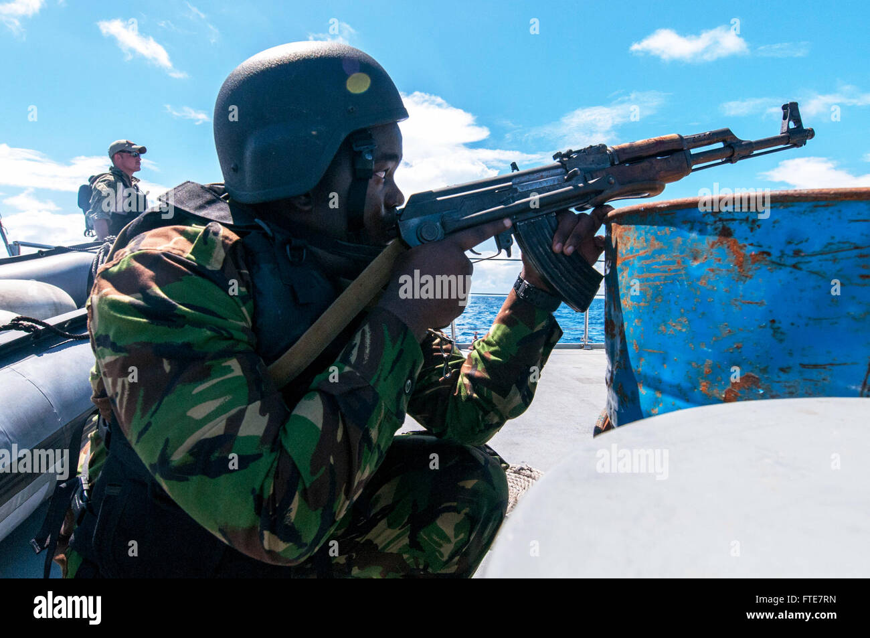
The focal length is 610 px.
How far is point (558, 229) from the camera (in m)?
0.921
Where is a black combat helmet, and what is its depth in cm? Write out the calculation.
Location: (296, 115)
Edges: (221, 167), (376, 63)
Apparent size = √((376 - 221)² + (167 - 63)²) = 187 px
Actual size ≈ 23.8 cm
Depth = focal length · actual size / apparent size = 610 · 23.8 / 187 = 77.6 cm
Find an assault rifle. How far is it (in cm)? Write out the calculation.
Location: (539, 215)
Edges: (269, 367), (795, 110)
Apparent size = √((795 - 269)² + (367 - 110)²) = 585 px
Actual size ≈ 88.8 cm
Depth = focal length · actual size / apparent size = 610 · 88.8 / 585 = 92.6 cm
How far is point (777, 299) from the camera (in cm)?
70.2
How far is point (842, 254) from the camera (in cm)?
67.8
